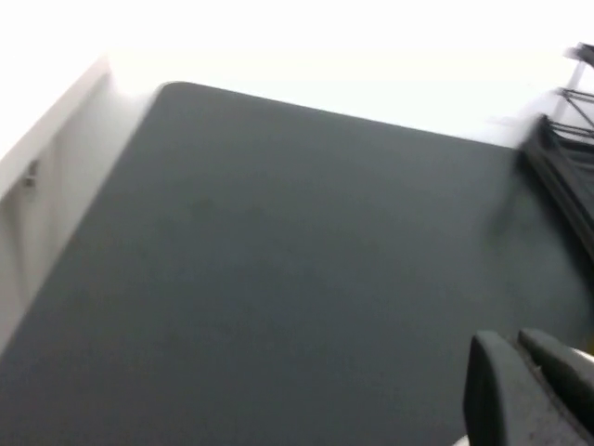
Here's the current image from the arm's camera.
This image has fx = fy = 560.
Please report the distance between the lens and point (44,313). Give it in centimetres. Roughly 33 cm.
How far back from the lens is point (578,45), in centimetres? Roughly 64 cm.
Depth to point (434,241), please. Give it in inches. Roughly 19 in.
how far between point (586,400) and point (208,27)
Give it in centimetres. Roughly 60 cm.
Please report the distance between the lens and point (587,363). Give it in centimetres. Roughly 9 cm.
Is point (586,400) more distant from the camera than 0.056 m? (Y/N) Y.
